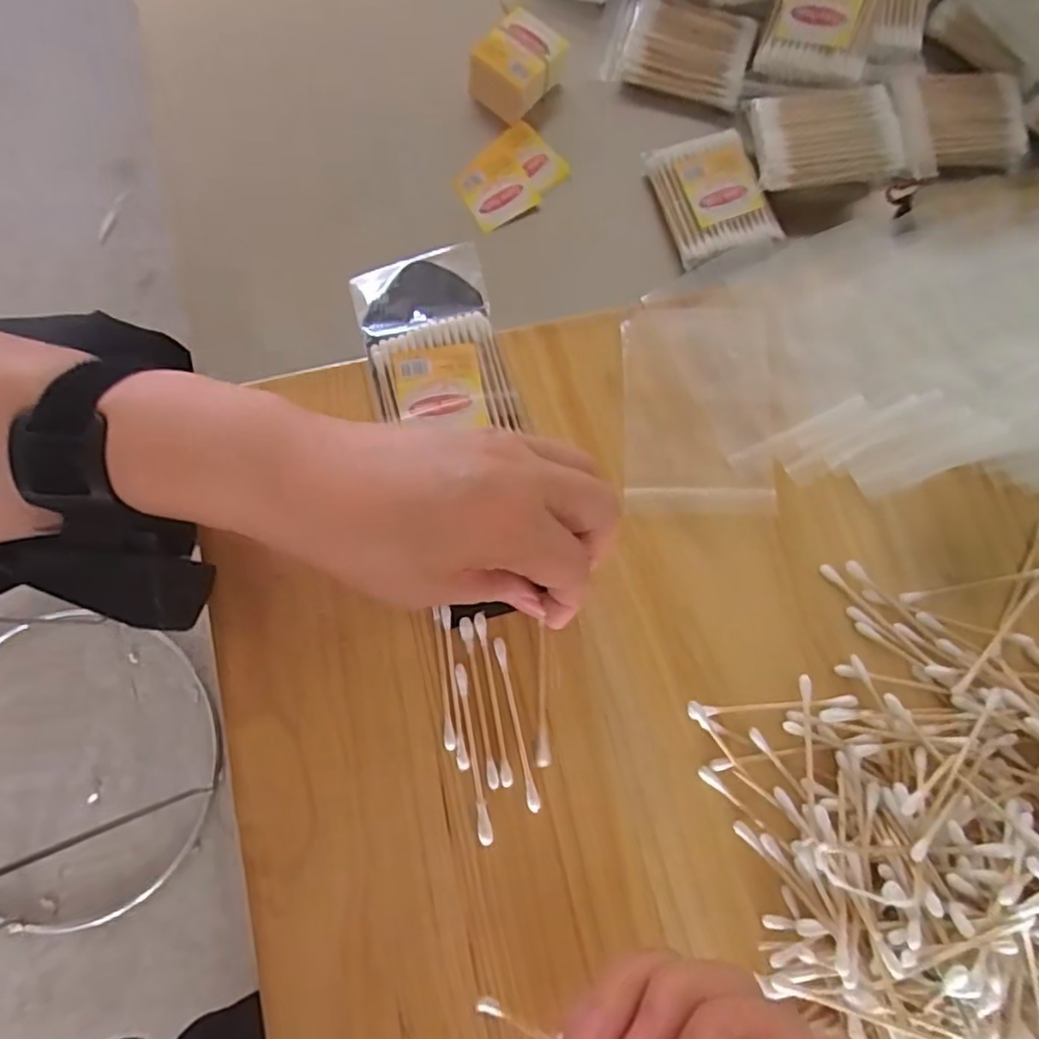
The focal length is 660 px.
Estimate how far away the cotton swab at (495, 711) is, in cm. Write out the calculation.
Edge pixels: (478, 614), (508, 787)
Actual size ~ 7.6 cm
Apparent size = sqrt((508 - 478)**2 + (787 - 614)**2) = 176 px
Distance from the camera = focal length * actual size / apparent size = 660 * 7.6 / 176 = 28.5 cm
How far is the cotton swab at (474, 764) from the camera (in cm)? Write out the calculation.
Edge pixels: (460, 662), (487, 847)
Actual size ~ 7.9 cm
Apparent size = sqrt((487 - 460)**2 + (847 - 662)**2) = 187 px
Distance from the camera = focal length * actual size / apparent size = 660 * 7.9 / 187 = 27.9 cm
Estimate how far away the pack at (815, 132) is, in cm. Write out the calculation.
Edge pixels: (753, 144), (900, 133)
Actual size ~ 8.3 cm
Apparent size = sqrt((900 - 753)**2 + (144 - 133)**2) = 147 px
Distance from the camera = focal length * actual size / apparent size = 660 * 8.3 / 147 = 37.3 cm
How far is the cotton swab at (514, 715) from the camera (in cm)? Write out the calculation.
Edge pixels: (497, 636), (536, 813)
Actual size ~ 7.8 cm
Apparent size = sqrt((536 - 497)**2 + (813 - 636)**2) = 181 px
Distance from the camera = focal length * actual size / apparent size = 660 * 7.8 / 181 = 28.4 cm
